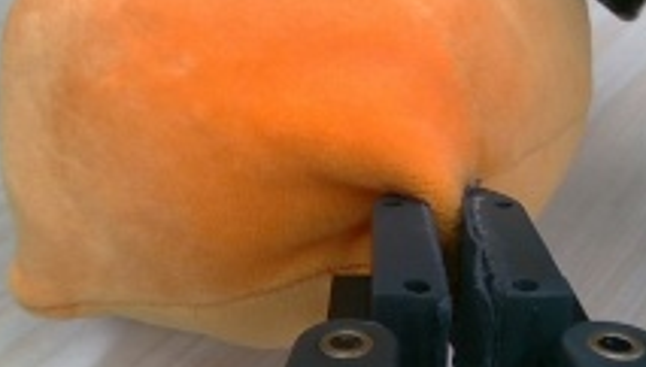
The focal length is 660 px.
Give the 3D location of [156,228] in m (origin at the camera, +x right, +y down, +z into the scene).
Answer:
(-0.033, 0.009, 0.135)

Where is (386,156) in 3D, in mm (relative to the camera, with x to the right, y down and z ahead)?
(10, -4, 98)

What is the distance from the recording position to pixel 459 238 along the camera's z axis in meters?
0.101

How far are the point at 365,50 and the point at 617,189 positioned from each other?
145 mm

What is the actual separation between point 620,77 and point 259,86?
0.195 m

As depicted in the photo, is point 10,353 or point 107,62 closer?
point 107,62

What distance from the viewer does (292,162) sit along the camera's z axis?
104 mm

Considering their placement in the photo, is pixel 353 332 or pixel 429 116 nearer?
pixel 353 332

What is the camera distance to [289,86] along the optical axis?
0.118 metres

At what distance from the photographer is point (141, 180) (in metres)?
0.131

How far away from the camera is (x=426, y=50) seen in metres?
0.120

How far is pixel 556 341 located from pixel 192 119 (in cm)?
7.7

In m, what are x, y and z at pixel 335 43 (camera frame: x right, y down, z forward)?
(0.002, -0.025, 0.120)

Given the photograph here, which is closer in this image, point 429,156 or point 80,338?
point 429,156

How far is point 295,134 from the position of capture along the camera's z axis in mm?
105

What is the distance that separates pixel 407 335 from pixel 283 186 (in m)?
0.037

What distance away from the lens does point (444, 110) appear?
10.5 centimetres

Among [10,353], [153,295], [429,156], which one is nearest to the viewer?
[429,156]

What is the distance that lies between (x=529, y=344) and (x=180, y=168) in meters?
0.075

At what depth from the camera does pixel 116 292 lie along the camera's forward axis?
0.142 m

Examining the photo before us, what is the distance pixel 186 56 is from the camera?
123 millimetres

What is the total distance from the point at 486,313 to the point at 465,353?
0.53 inches

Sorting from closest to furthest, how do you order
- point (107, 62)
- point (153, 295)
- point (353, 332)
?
point (353, 332), point (107, 62), point (153, 295)
